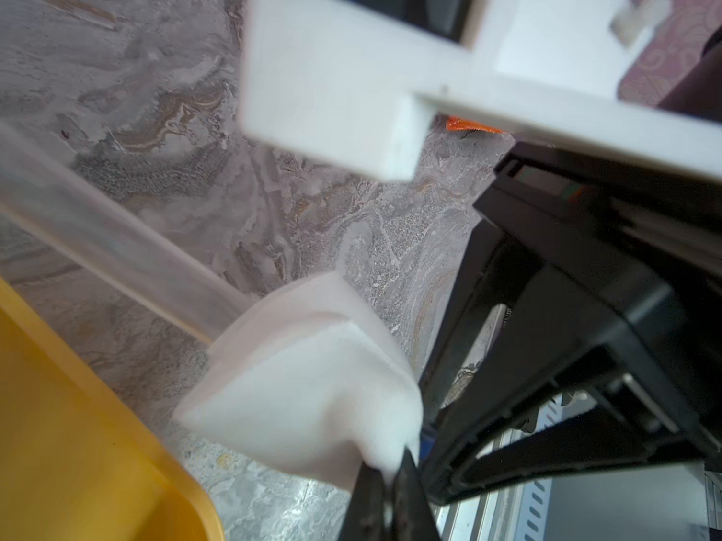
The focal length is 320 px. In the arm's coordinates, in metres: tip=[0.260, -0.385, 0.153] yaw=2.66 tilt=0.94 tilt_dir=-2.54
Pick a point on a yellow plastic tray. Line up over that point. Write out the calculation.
Yellow plastic tray: at (62, 490)
Where the gripper would land: (272, 428)
Gap right in the picture ≈ -0.095 m
Gap up in the picture ≈ -0.021 m
Picture right, in the arm's axes = (cos(yaw), sin(yaw)) = (cos(2.66), sin(2.66)) = (-0.886, 0.463)
Picture up, in the arm's axes = (-sin(yaw), cos(yaw)) = (-0.463, -0.886)
Move = gap right * picture right + gap up * picture up = -0.095 * (-0.886, 0.463) + (-0.021) * (-0.463, -0.886) = (0.094, -0.025) m
Target = tip + move = (0.260, -0.385) + (0.094, -0.025) = (0.354, -0.410) m
Length of the move = sqrt(0.094^2 + (-0.025)^2) = 0.097 m
Lined up to begin with (within 0.02 m)? 0.097 >= 0.02, so no
